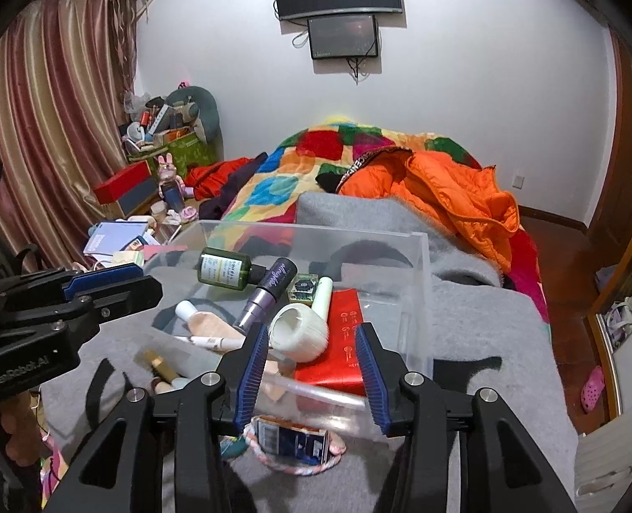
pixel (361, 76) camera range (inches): 50.8
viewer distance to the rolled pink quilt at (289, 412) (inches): not visible
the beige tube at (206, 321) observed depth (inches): 8.8
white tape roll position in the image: (299, 333)
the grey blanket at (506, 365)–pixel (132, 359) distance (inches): 14.3
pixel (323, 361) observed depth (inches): 6.9
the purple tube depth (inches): 9.6
